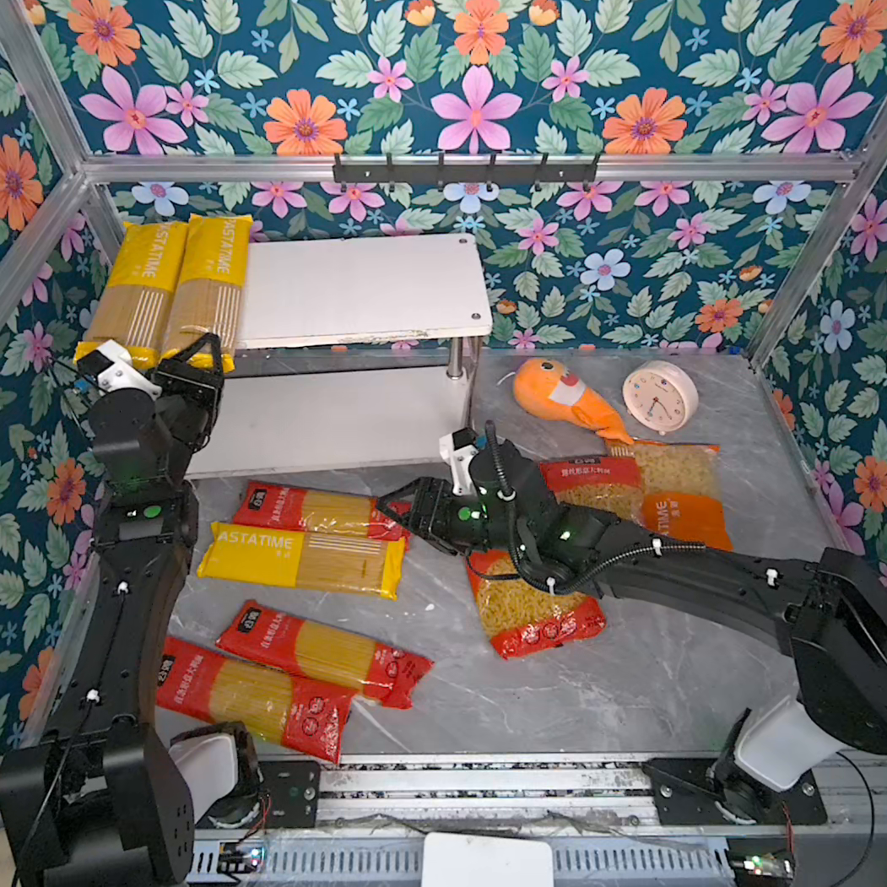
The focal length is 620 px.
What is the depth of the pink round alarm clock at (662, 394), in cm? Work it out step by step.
Actual span ≈ 12.4 cm
Edges: (636, 368), (688, 420)
Span in the image = √((688 - 636)² + (420 - 368)²) = 74 px
Depth = focal length · actual span / span in the image = 620 · 12.4 / 74 = 103.9 cm
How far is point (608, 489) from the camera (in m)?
0.96
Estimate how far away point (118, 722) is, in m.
0.42
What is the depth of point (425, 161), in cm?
94.3
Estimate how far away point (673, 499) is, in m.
0.97
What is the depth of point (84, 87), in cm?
87.0
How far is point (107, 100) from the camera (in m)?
0.88
